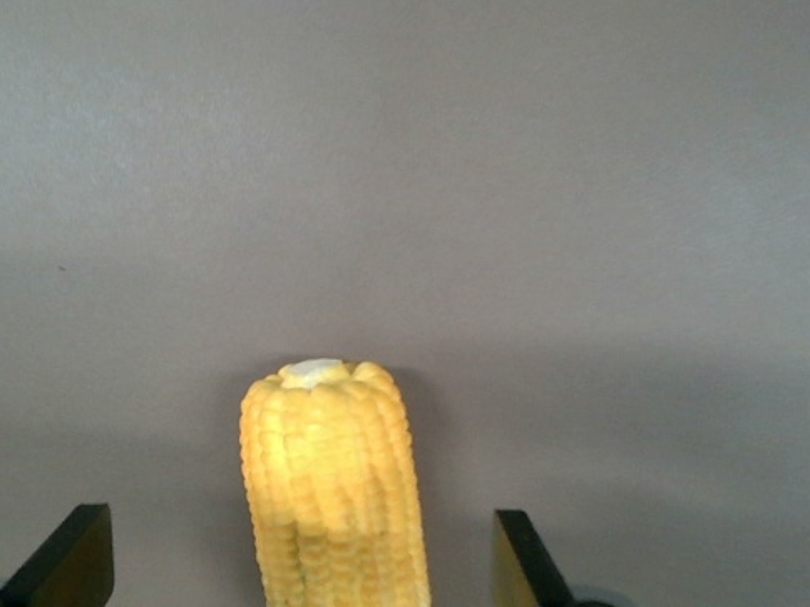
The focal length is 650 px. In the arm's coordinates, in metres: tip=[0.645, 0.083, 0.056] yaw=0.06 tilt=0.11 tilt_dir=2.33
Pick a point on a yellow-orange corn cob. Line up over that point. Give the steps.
Yellow-orange corn cob: pixel (333, 529)
Going straight down, the gripper lands at: (315, 502)
Error right in the image ≈ 0.005 m
Error up in the image ≈ -0.007 m
Image right, in the arm's axes = (cos(yaw), sin(yaw)) = (cos(0.06), sin(0.06)) = (0.998, 0.060)
Image up, in the arm's axes = (-sin(yaw), cos(yaw)) = (-0.060, 0.998)
Move = error right × image right + error up × image up = 0.005 × (0.998, 0.060) + (-0.007) × (-0.060, 0.998) = (0.005, -0.007) m
Goal = tip + move = (0.645, 0.083) + (0.005, -0.007) = (0.650, 0.076) m
Distance to move = √(0.005² + (-0.007)²) = 0.009 m
Lined up already (within 0.02 m)? 0.009 < 0.02, so yes
